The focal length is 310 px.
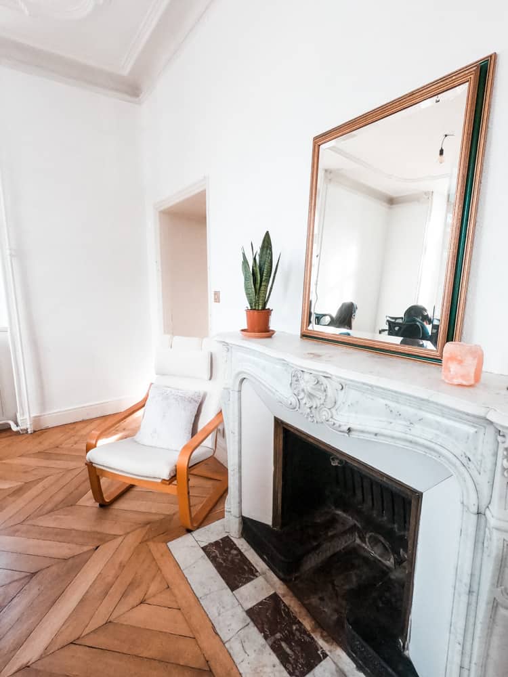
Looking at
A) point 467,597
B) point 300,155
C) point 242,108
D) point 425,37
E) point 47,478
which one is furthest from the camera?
point 47,478

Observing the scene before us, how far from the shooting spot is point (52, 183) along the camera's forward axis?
2.78 meters

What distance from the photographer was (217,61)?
2.03m

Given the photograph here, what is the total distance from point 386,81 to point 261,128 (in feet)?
2.55

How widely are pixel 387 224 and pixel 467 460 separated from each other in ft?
2.80

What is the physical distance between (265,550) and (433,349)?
49.3 inches

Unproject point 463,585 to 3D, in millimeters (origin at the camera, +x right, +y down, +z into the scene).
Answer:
(538, 636, 808)

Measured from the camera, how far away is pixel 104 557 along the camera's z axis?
1.59m

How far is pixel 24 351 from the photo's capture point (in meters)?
2.82

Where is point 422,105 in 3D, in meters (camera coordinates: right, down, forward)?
(0.57, -0.79, 1.07)

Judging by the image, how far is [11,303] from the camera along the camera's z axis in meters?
2.69

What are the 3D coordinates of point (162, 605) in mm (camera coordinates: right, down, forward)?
(-394, 1148, 1352)

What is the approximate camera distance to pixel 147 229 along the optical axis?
325 cm

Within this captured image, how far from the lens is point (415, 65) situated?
109 centimetres

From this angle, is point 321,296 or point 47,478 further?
point 47,478

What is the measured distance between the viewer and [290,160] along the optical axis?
5.27ft

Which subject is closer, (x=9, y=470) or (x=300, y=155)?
(x=300, y=155)

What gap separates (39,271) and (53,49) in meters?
1.77

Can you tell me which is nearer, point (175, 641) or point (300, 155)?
point (175, 641)

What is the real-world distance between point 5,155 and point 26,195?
31cm

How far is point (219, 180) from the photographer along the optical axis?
2.15 metres

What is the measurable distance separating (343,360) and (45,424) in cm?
308

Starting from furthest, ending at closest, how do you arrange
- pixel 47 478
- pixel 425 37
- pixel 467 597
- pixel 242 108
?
pixel 47 478 > pixel 242 108 > pixel 425 37 > pixel 467 597
